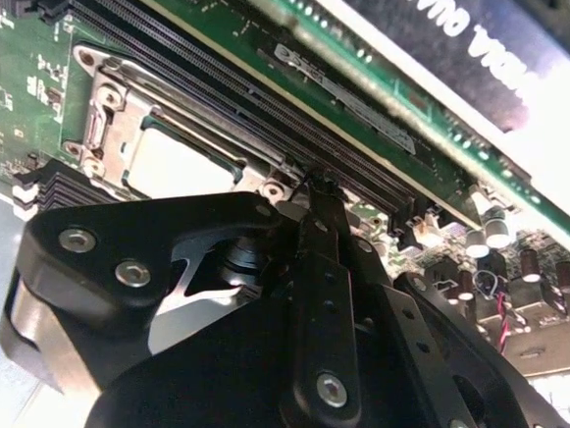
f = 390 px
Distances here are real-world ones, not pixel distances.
The direct distance between pixel (47, 347) and pixel (1, 205) works out to 0.182 m.
Looking through the camera, pixel (47, 347) is about 0.071 m away.
From where the picture was taken, pixel (113, 310) is about 0.066 m away.
Checking pixel (414, 217) against pixel (1, 205), the one with less depth is pixel (414, 217).
